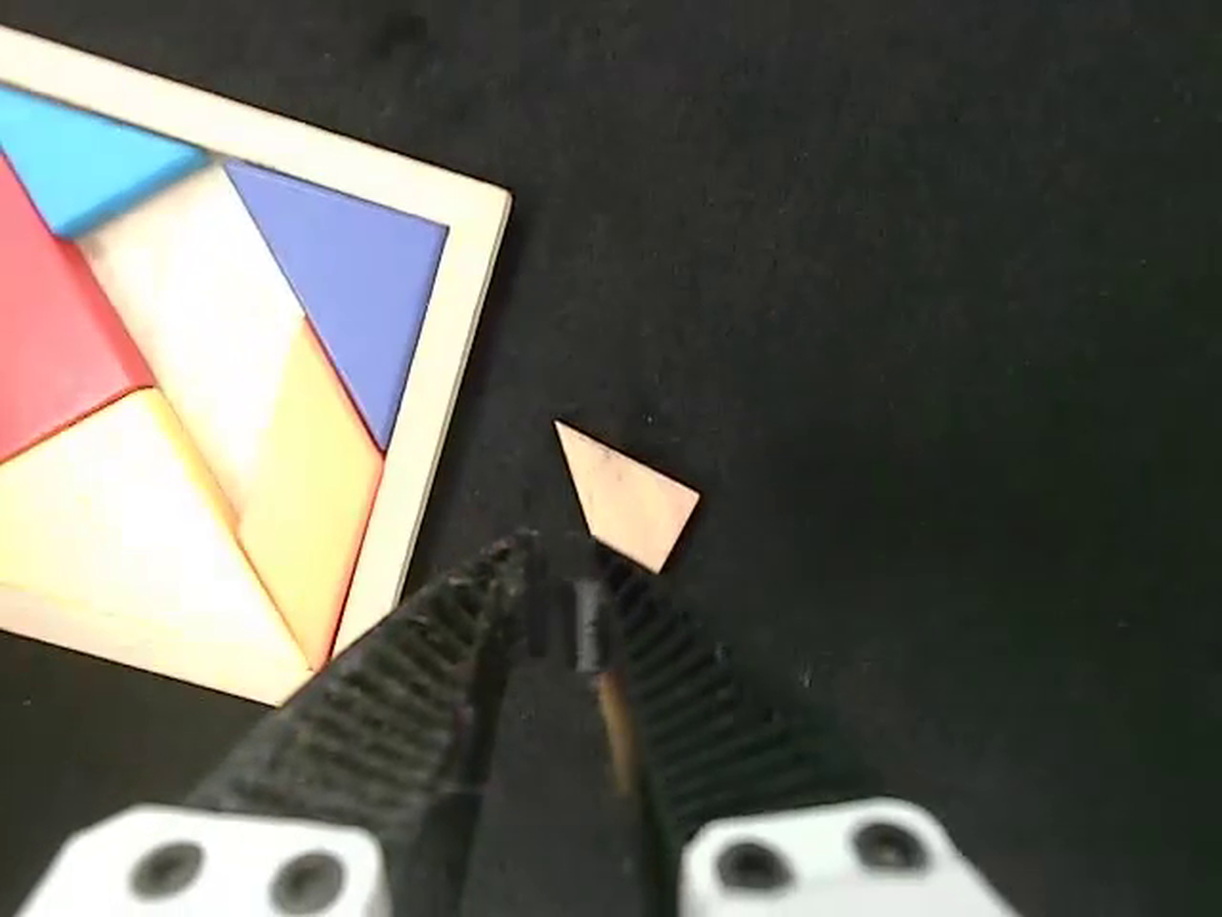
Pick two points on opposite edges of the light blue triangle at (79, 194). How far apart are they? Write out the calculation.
Physical size ≈ 2.5 cm
Edges: (66, 236), (104, 118)
Apparent size = √((104 - 66)² + (236 - 118)²) = 124 px
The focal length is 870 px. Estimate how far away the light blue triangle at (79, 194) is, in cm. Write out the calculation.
Depth = focal length × physical size / apparent size = 870 × 2.5 / 124 = 17.5 cm
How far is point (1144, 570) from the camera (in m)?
0.200
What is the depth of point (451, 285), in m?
0.178
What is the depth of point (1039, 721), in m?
0.204
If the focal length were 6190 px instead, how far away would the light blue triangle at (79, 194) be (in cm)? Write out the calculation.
Depth = focal length × physical size / apparent size = 6190 × 2.5 / 124 = 124.8 cm
